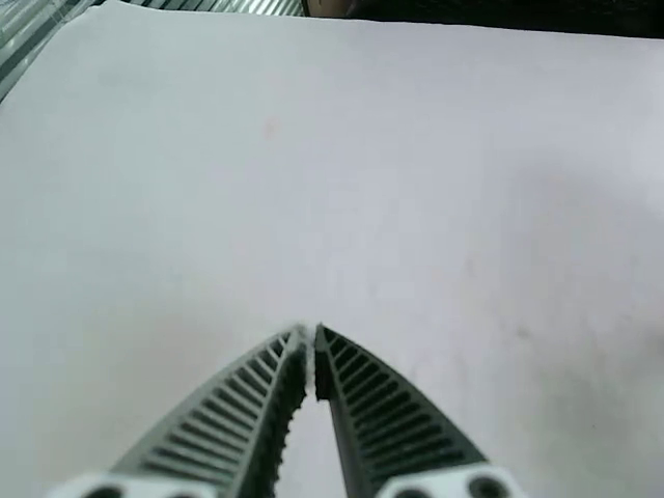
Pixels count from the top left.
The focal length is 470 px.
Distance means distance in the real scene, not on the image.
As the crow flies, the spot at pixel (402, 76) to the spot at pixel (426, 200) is 12 cm.
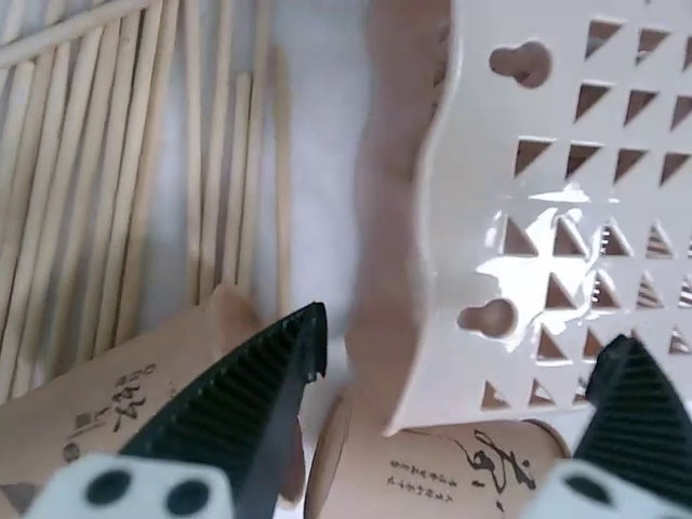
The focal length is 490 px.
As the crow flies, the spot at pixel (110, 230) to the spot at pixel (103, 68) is 6 cm.
